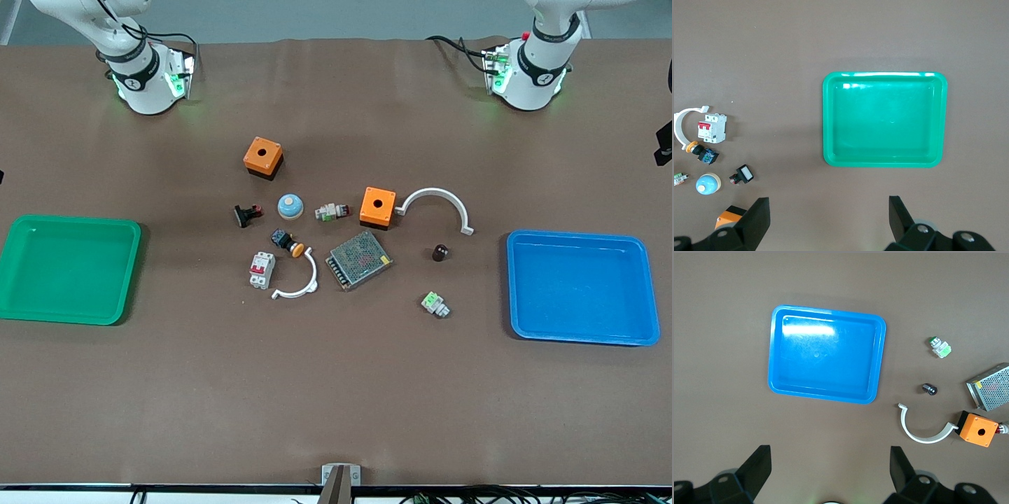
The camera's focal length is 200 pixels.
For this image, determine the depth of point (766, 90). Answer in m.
Estimated at 0.579 m.
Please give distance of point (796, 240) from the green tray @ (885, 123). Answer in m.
That's roughly 0.468 m.
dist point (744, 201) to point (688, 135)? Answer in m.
Straight line: 0.265 m.
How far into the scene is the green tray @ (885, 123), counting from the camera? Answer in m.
It's about 0.579 m away.
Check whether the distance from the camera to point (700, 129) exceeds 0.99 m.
no
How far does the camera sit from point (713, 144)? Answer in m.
The camera is 0.609 m from point (713, 144).
